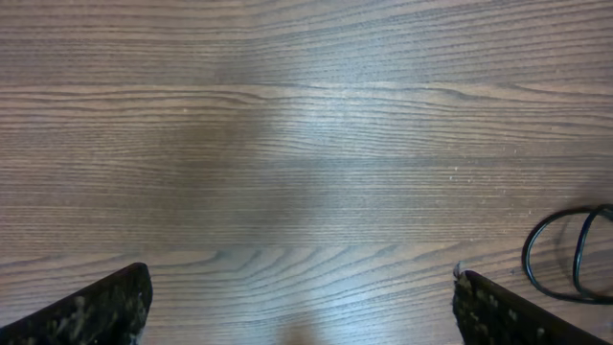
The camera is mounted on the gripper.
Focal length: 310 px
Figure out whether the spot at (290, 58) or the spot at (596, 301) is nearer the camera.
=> The spot at (290, 58)
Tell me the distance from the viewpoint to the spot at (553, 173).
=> About 32.5cm
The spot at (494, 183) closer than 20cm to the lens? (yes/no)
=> No
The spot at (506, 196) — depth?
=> About 32.5cm
